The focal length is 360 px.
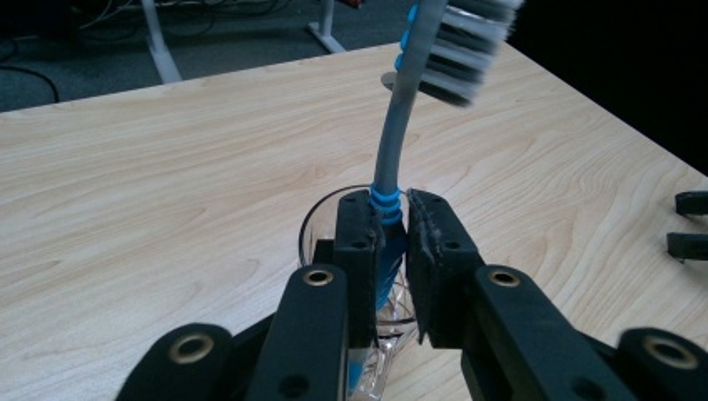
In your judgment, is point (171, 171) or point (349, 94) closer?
point (171, 171)

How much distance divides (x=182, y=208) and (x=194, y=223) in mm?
18

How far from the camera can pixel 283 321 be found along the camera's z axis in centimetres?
6.0

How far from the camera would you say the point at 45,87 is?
1.271 m

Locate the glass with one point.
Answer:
(314, 224)

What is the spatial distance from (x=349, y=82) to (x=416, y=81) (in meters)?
0.376

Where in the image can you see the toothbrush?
[389, 142]

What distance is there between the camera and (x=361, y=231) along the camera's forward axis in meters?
0.087

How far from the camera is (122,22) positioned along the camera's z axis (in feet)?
5.252

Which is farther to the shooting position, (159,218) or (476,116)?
(476,116)

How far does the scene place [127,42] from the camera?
151.4cm

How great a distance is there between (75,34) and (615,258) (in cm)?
167.5

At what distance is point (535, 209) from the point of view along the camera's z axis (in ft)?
1.144

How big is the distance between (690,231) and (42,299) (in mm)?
556

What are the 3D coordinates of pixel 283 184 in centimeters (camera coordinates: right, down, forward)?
(-6.2, -1.4, 31.7)

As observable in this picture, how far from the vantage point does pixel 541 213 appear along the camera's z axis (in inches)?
13.66

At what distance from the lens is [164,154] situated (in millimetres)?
317

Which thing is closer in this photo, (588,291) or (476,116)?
(588,291)

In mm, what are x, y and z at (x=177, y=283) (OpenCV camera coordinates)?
(-121, 56, 247)
